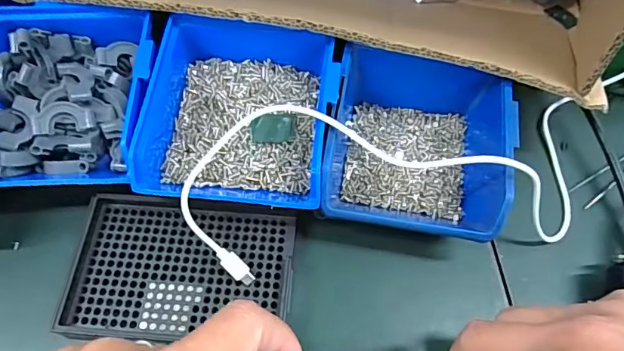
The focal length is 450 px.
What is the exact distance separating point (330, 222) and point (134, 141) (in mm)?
139

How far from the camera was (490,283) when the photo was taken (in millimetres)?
298

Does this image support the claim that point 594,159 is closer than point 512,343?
No

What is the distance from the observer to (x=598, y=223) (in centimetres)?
32.1

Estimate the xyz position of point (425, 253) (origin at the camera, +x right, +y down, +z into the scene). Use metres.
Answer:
(0.077, 0.053, 0.308)

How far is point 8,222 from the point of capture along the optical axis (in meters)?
0.32

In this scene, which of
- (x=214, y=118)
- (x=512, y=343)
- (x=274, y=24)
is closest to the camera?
(x=512, y=343)

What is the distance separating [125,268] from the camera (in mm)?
289

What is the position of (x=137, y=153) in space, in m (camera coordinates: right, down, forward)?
(-0.105, -0.013, 0.273)

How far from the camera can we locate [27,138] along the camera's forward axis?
31.5cm

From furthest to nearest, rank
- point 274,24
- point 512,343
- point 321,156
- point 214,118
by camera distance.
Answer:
point 214,118
point 274,24
point 321,156
point 512,343

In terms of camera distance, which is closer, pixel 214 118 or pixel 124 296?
pixel 124 296

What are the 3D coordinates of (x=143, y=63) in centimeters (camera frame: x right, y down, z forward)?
(-11.0, -7.4, 29.7)

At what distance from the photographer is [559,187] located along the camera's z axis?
330 millimetres

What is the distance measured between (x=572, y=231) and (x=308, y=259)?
186 millimetres

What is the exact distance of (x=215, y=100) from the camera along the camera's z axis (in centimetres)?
33.3

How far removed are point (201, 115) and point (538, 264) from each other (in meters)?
0.26

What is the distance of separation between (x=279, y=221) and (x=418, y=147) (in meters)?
0.11

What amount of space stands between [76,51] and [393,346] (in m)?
0.31

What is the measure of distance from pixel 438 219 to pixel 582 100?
0.388 feet

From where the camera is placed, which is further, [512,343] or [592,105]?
[592,105]

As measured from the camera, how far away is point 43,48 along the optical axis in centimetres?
33.0

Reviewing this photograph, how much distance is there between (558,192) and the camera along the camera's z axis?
32.9 cm
